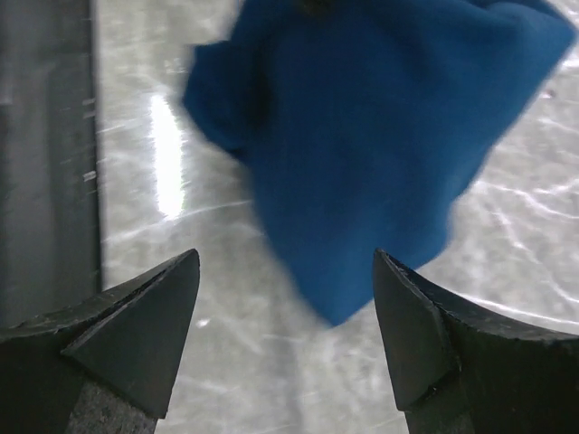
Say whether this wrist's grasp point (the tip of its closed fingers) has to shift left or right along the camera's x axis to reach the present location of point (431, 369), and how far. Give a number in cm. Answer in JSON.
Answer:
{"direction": "right", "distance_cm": 3.7}

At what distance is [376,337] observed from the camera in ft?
0.979

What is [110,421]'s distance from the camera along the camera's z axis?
82 mm

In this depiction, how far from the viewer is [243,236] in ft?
0.971

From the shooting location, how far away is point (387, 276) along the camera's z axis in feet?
0.397

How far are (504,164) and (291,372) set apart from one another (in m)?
0.269

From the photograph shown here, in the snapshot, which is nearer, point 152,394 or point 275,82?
point 152,394

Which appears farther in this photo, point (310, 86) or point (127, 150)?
point (127, 150)

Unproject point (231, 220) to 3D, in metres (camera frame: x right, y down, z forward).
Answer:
(-0.054, 0.004, 0.297)

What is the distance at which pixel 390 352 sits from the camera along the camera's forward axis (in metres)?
0.118

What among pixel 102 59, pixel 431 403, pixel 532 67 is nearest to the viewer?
pixel 431 403

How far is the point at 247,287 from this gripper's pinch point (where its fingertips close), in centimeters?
15.2

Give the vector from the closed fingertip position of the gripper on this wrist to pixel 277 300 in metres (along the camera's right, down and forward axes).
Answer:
(-0.010, 0.052, 0.144)

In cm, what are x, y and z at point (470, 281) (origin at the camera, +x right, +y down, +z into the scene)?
(15.4, 5.9, 31.3)

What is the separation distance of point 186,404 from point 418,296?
0.826 ft

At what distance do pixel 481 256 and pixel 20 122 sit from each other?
0.407 meters

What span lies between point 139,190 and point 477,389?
28.5cm

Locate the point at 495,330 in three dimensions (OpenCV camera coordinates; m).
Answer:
(0.038, 0.022, 0.067)

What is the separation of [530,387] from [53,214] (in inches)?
12.70

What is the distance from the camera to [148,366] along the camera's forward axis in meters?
0.099

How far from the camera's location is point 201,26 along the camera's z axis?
0.314m

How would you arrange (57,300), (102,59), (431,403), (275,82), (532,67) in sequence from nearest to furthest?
1. (431,403)
2. (532,67)
3. (275,82)
4. (57,300)
5. (102,59)

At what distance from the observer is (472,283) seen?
313 mm

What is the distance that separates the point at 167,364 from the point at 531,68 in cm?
15.7

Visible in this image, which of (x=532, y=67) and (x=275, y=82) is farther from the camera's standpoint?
(x=275, y=82)

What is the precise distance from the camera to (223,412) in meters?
0.278

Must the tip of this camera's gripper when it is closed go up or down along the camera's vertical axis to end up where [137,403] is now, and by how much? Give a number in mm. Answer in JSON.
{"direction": "down", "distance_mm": 31}
